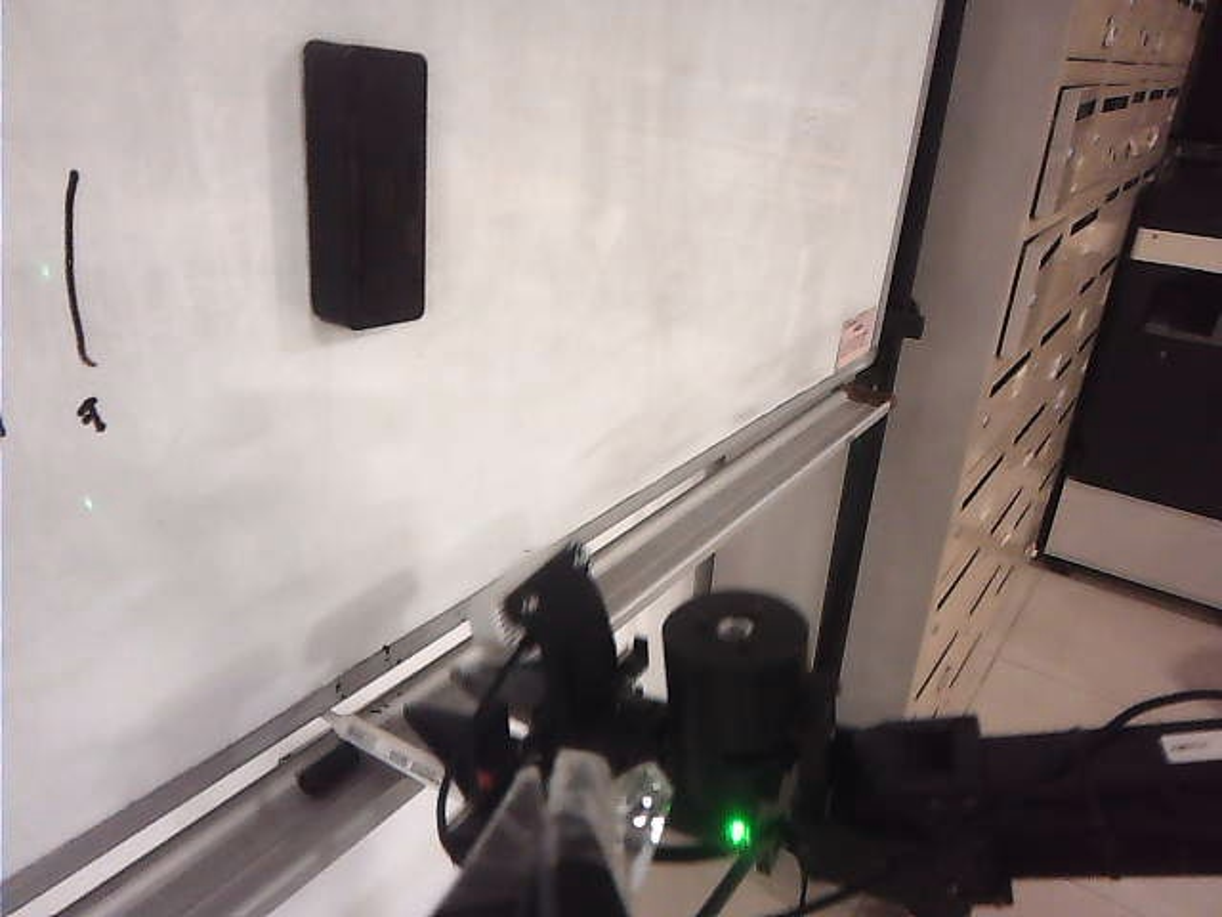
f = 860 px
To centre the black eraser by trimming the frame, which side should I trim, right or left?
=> right
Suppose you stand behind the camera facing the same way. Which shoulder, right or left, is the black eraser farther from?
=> right
